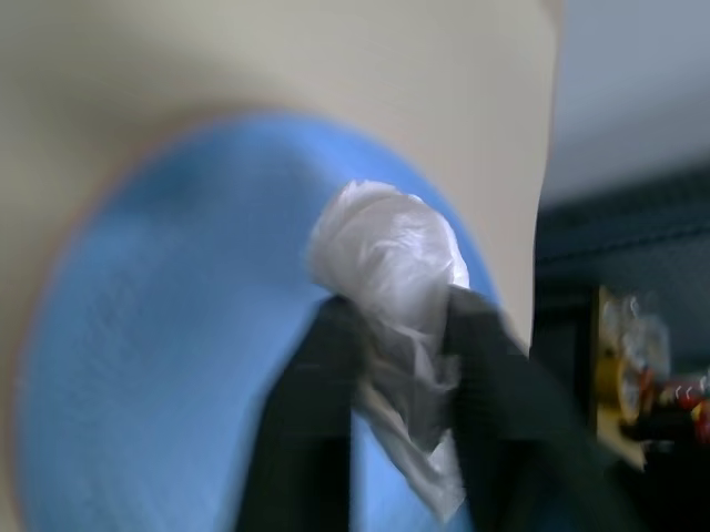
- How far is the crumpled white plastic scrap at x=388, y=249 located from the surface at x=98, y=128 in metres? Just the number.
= 0.12
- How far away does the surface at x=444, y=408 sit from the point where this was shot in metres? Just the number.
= 0.08
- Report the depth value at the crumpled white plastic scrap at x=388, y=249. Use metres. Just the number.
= 0.09
